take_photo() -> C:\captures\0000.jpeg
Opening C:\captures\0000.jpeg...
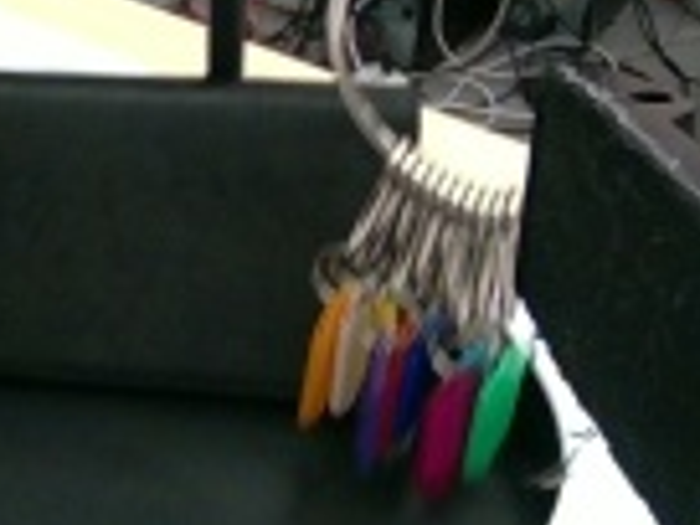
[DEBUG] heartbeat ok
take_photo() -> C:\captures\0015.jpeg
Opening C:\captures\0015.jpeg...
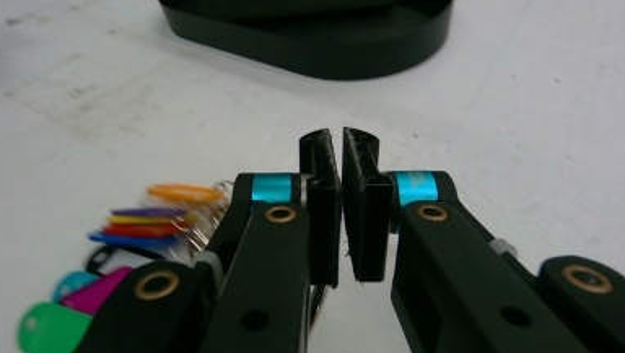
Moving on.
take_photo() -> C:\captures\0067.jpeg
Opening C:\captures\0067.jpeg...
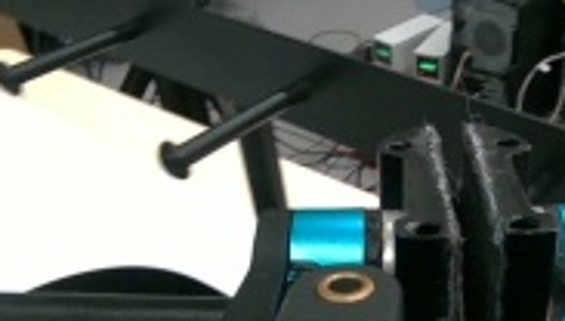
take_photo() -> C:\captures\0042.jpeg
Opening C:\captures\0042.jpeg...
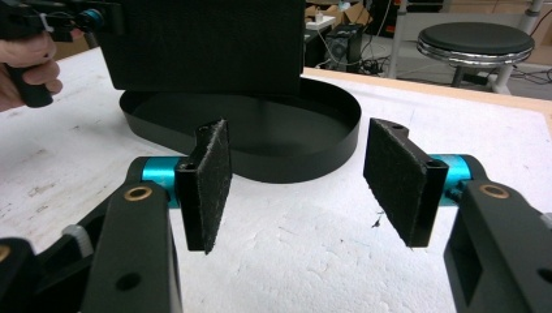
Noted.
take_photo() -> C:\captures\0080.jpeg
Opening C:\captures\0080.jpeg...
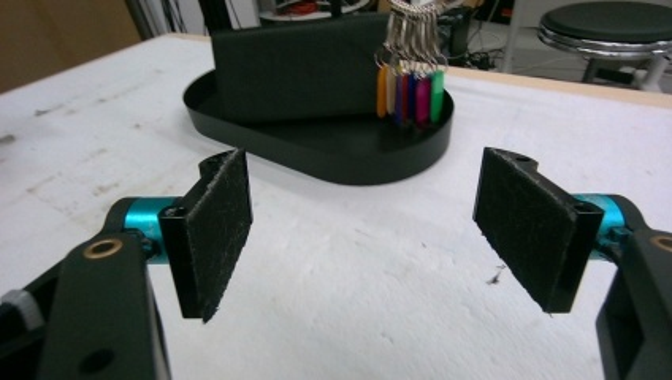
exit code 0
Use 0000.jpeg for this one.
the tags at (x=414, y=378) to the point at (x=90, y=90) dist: 12.8 cm.
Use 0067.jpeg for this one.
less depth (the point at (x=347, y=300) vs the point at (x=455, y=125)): The point at (x=347, y=300).
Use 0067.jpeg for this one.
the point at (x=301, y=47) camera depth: 16.6 cm.
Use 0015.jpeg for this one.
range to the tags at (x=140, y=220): 17.0 cm.
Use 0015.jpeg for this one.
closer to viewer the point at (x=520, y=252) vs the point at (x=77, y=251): The point at (x=520, y=252).
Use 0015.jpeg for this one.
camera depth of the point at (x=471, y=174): 18.8 cm.
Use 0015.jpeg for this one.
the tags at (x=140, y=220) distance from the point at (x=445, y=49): 24.3 cm.
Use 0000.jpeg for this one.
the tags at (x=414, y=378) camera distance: 31.5 cm.
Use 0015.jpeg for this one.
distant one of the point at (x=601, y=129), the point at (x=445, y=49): The point at (x=445, y=49).
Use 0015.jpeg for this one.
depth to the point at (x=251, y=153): 21.9 cm.
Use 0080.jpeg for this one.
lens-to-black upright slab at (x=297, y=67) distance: 33.8 cm.
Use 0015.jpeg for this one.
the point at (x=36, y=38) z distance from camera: 39.1 cm.
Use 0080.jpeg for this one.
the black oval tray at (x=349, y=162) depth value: 25.8 cm.
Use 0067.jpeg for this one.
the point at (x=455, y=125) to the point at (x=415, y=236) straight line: 6.0 cm.
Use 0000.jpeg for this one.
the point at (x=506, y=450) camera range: 34.5 cm.
